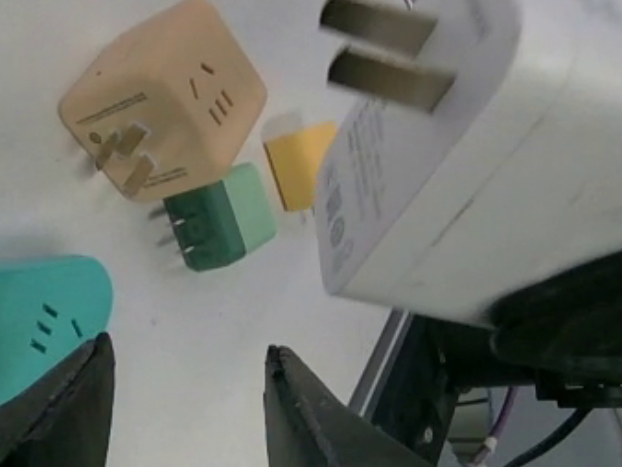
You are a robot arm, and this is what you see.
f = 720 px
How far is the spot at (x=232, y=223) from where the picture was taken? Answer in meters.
about 0.326m
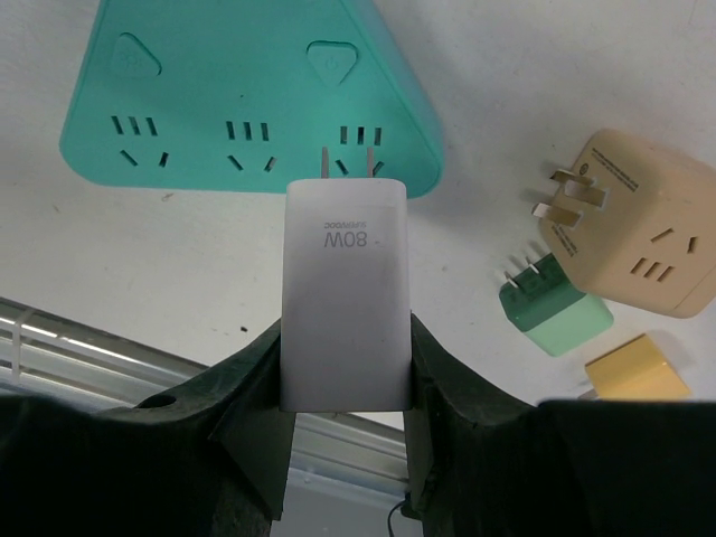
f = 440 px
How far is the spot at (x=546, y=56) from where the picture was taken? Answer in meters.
about 0.178m
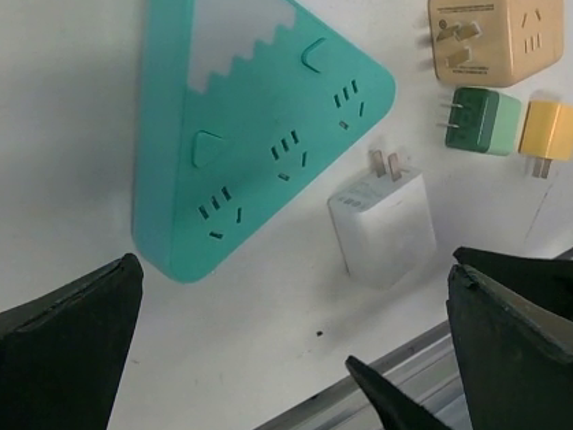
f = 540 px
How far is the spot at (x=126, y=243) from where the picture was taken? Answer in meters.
about 0.248m
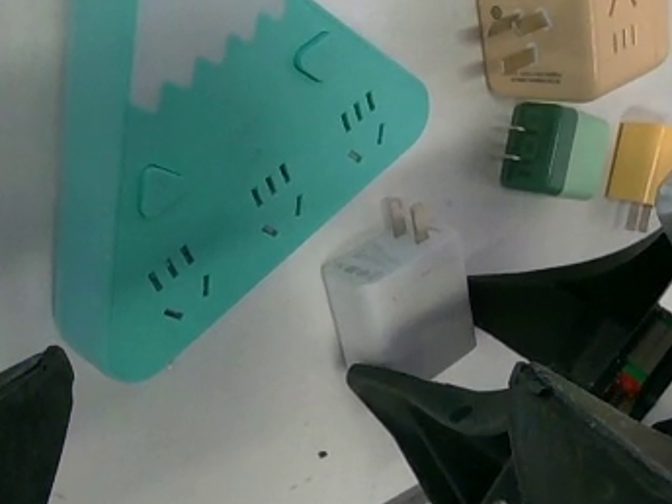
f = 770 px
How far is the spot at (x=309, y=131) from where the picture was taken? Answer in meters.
about 0.247m
